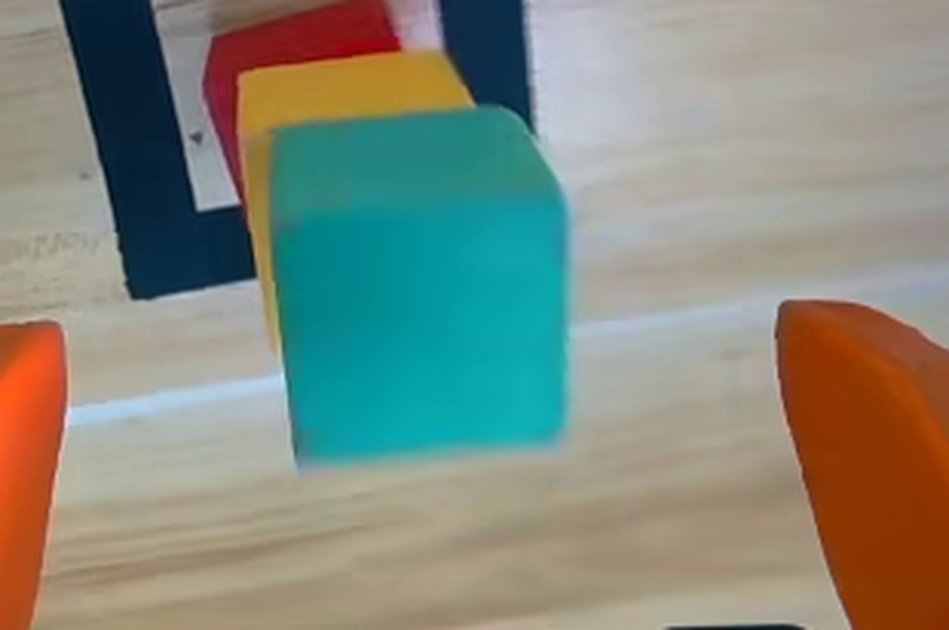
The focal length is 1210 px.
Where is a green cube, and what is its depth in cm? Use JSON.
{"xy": [420, 279], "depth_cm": 16.4}
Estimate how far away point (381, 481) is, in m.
0.322
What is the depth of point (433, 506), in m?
0.327
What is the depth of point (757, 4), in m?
0.273
